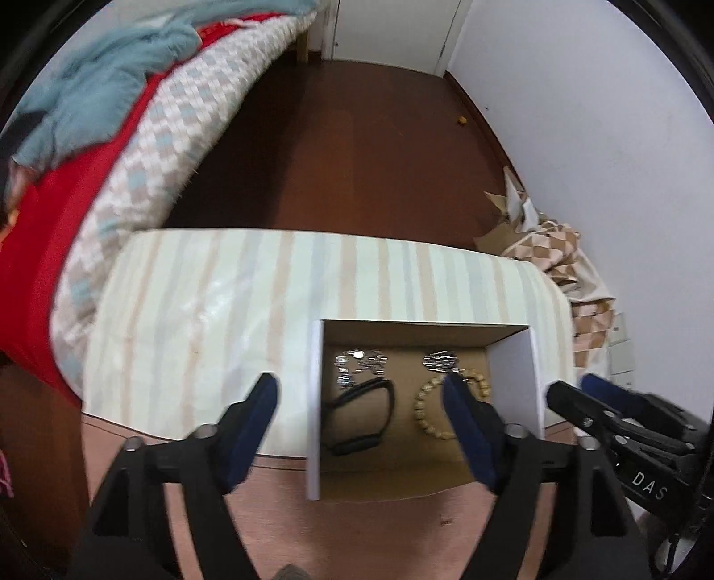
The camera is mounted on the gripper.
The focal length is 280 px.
Does the striped table @ <214, 304> fall at a range of less than 100 mm from the camera? True or false?
False
How far from the camera would you say the open cardboard box @ <513, 362> is? Measure in millimetres. Answer in a sentence.
Relative to the camera, the open cardboard box @ <513, 362> sits at a depth of 216 mm.
What depth does the camera see the spot at <532, 193> at? Measure in millimetres. Answer in a sentence.
From where the picture was taken, the spot at <532, 193> is about 926 mm away.
Measure the straight-line distance from the spot at <532, 193> to the striped table @ <214, 304>. Measure in millimetres. Answer in a sentence.
The spot at <532, 193> and the striped table @ <214, 304> are 1207 mm apart.
